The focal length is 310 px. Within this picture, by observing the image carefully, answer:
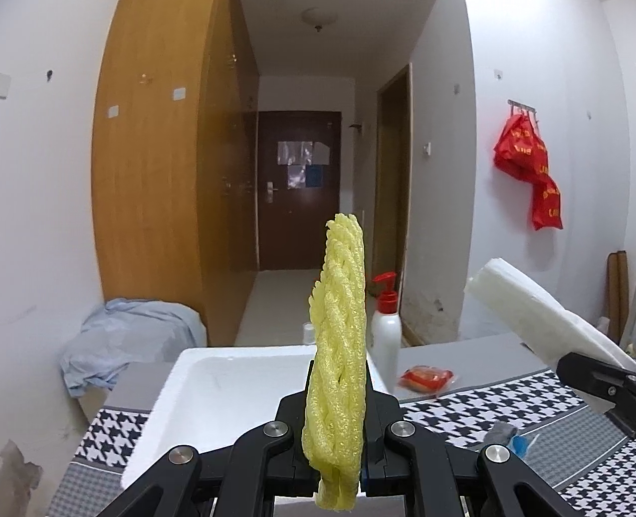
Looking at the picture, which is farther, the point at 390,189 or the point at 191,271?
the point at 390,189

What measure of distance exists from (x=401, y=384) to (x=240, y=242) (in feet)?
7.611

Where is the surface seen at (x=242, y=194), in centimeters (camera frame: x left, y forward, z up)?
(69.3, 275.3, 59.2)

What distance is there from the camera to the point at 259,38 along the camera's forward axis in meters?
2.425

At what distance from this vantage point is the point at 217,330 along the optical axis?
1635mm

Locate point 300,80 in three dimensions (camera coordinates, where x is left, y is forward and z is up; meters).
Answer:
(0.256, 3.526, 2.315)

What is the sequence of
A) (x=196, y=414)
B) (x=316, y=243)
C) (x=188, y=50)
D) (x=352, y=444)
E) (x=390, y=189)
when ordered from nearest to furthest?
(x=352, y=444), (x=196, y=414), (x=188, y=50), (x=390, y=189), (x=316, y=243)

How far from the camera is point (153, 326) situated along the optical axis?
1.171 meters

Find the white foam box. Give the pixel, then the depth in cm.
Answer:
[215, 386], 27.1 cm

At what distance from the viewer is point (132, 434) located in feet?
1.093

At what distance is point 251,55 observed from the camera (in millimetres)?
2605

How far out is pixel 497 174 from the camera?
128.7 cm

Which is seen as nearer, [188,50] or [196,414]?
[196,414]

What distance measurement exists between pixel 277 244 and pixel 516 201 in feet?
9.969

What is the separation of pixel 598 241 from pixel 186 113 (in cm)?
255.0

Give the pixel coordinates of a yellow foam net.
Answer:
(339, 341)

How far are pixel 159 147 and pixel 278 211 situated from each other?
2646 mm

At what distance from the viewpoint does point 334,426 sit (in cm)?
6.1

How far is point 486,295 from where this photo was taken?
0.499 ft
